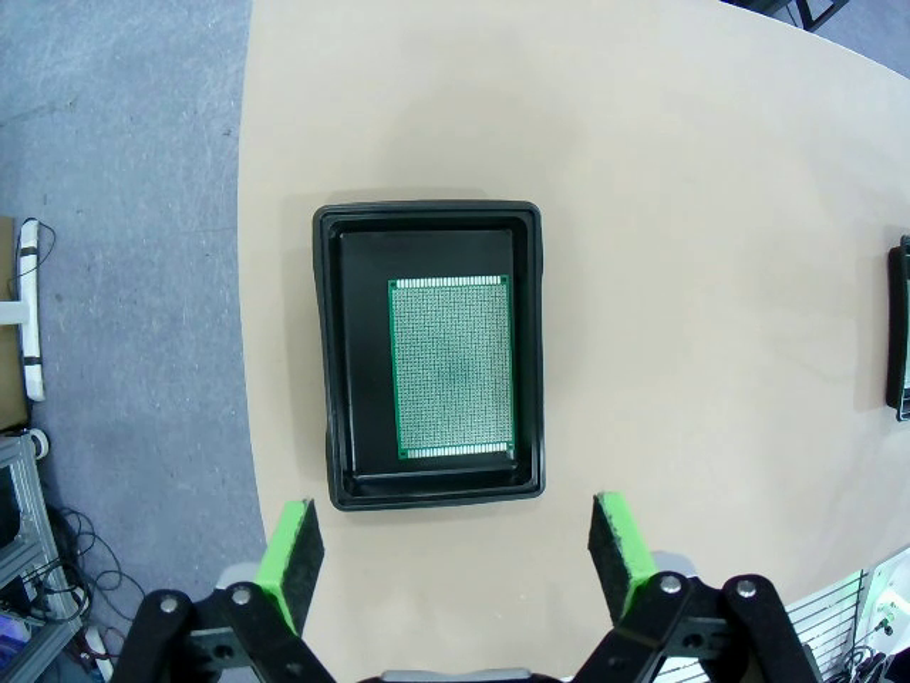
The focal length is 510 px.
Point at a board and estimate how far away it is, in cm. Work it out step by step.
Location: (450, 367)
Opposite edges: (449, 276), (454, 455)
Span in pixels = sqrt((454 - 449)**2 + (455 - 276)**2) = 179 px
Actual span ~ 12.0 cm
Distance from the camera = focal length * actual span / span in pixels = 510 * 12.0 / 179 = 34.2 cm
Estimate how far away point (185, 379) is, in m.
1.140
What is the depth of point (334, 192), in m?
0.321
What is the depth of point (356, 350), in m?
0.330
